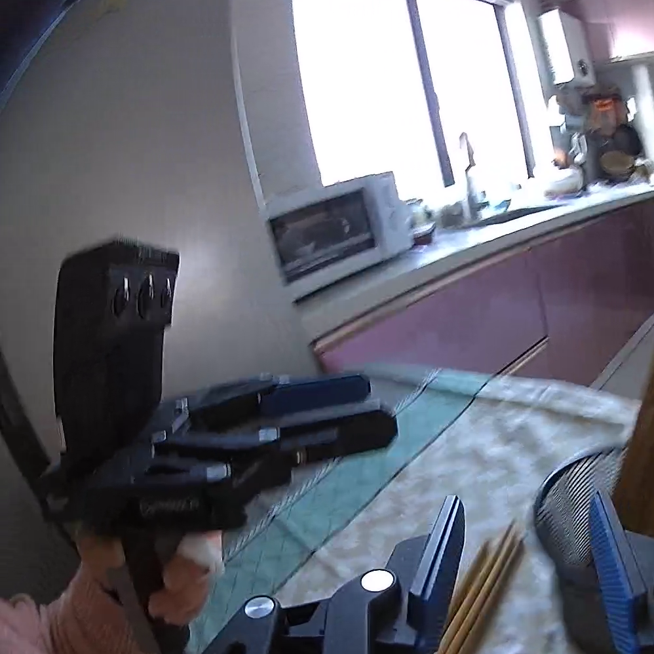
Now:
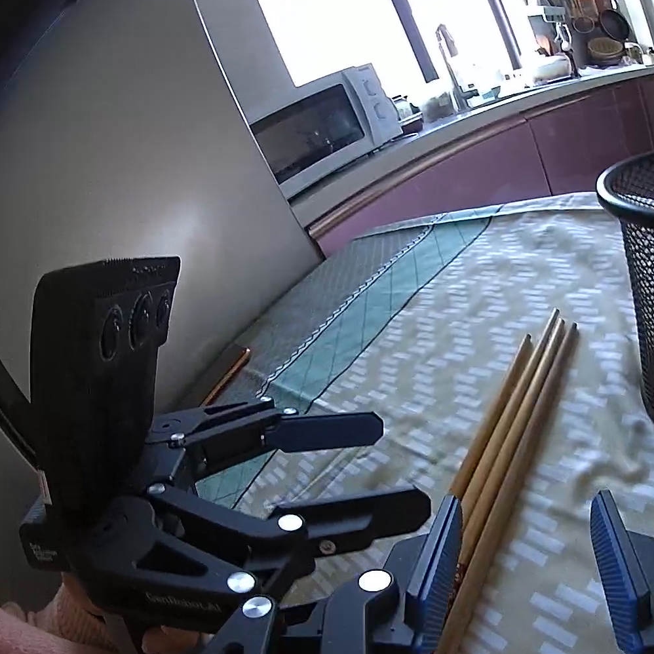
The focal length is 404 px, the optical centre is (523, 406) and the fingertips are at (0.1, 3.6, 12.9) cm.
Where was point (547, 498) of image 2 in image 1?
out of view
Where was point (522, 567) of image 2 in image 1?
out of view
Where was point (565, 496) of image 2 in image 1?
out of view
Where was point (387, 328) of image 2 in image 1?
[378, 497]
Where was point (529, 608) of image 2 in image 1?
out of view
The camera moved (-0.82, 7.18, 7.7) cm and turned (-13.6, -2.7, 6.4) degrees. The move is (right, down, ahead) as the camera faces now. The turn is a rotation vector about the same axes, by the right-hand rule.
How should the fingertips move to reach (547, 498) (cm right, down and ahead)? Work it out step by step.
In image 1: out of view, so can't triangulate
Depth by eye ≈ 15.9 cm
Right of the camera = (x - centre x) · depth / focal length = (547 - 523) · 15.9 / 404 = 0.9 cm
Down from the camera = (y - centre y) · depth / focal length = (498 - 406) · 15.9 / 404 = 3.6 cm
From the fingertips = (right, down, depth) - fingertips = (0.9, 3.6, 15.9) - (0.1, 3.6, 12.9) = (0.8, 0.0, 3.0) cm
Between the fingers? no
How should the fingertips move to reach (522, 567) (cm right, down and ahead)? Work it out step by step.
In image 1: out of view, so can't triangulate
Depth by eye ≈ 14.2 cm
Right of the camera ≈ 0.0 cm
Down from the camera ≈ 6.0 cm
From the fingertips = (right, down, depth) - fingertips = (0.0, 6.0, 14.2) - (0.1, 3.6, 12.9) = (-0.1, 2.4, 1.3) cm
Between the fingers? no
